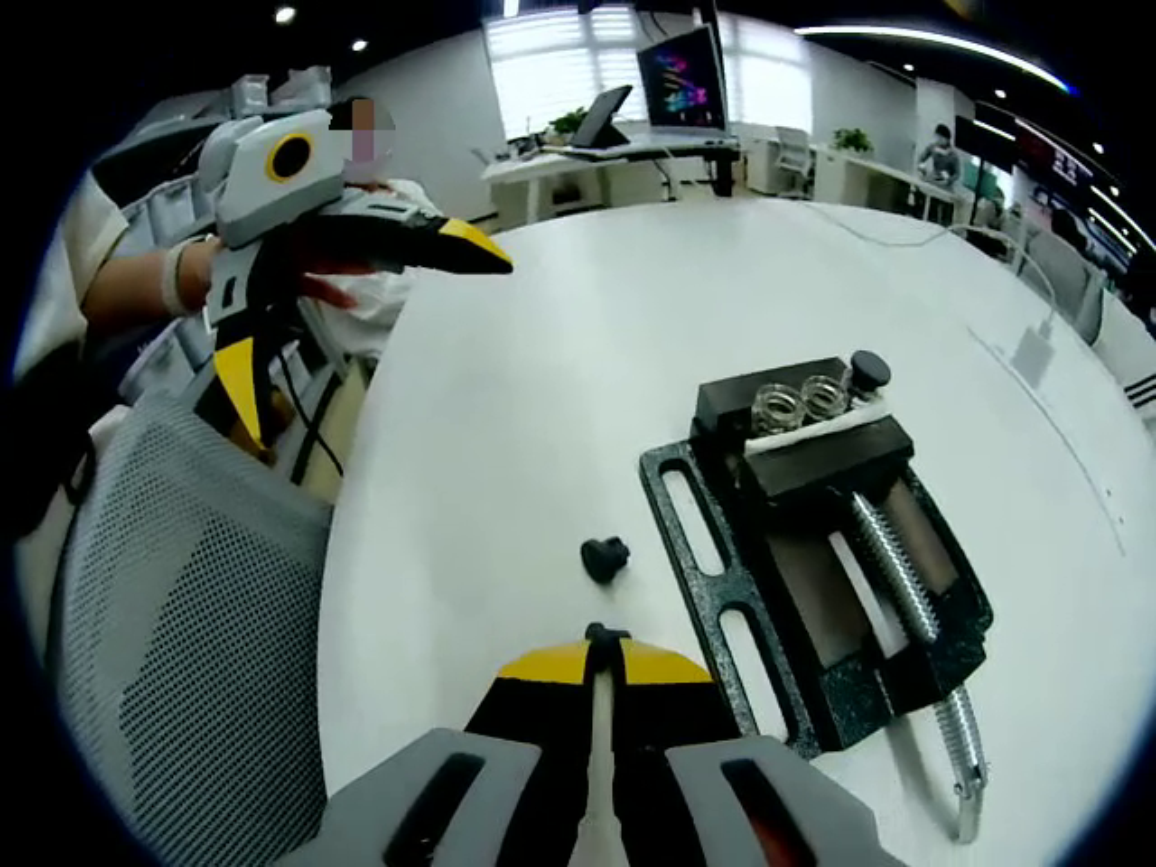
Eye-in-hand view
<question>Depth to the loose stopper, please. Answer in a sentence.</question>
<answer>The loose stopper appears at a camera distance of 0.142 m.</answer>
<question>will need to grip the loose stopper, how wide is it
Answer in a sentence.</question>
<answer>Measured across, the loose stopper comes to 0.019 m.</answer>
